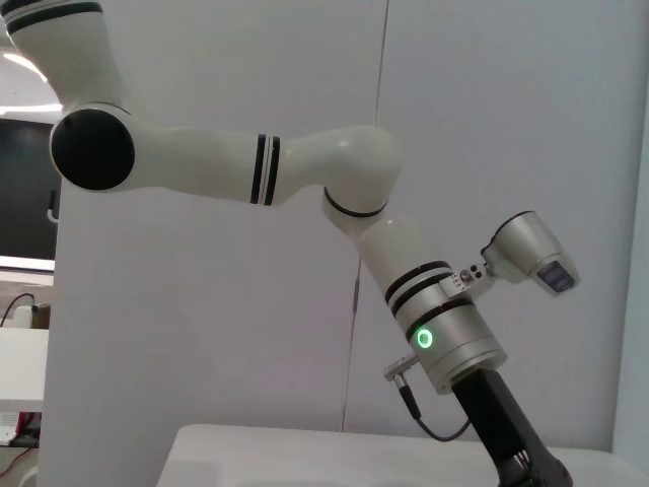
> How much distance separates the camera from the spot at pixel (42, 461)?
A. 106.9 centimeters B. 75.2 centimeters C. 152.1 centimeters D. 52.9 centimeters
B. 75.2 centimeters
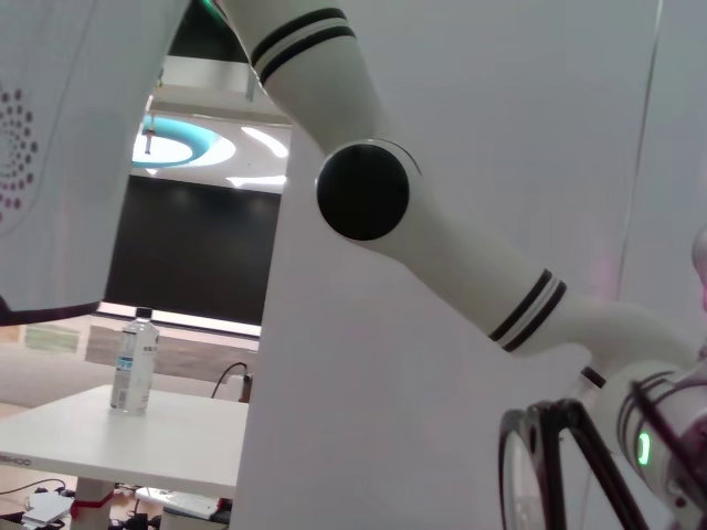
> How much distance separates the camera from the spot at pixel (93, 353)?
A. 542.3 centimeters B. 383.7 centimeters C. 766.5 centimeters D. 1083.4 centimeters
B. 383.7 centimeters
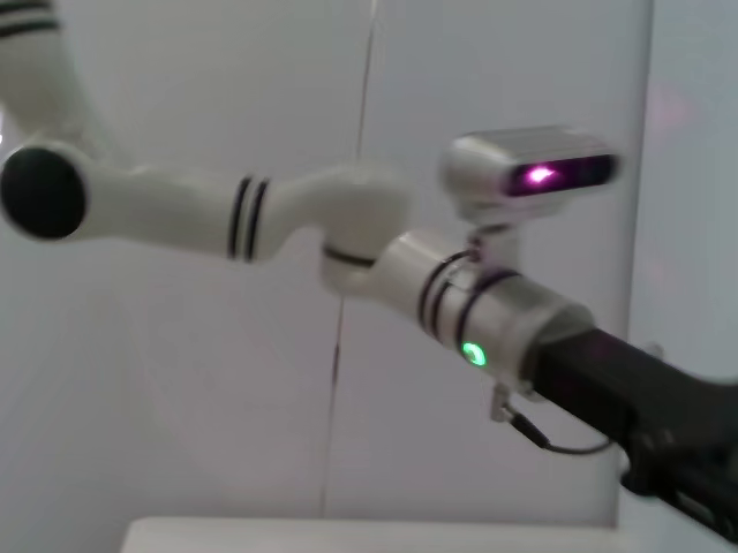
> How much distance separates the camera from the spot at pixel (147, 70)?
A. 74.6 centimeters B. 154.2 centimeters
A. 74.6 centimeters
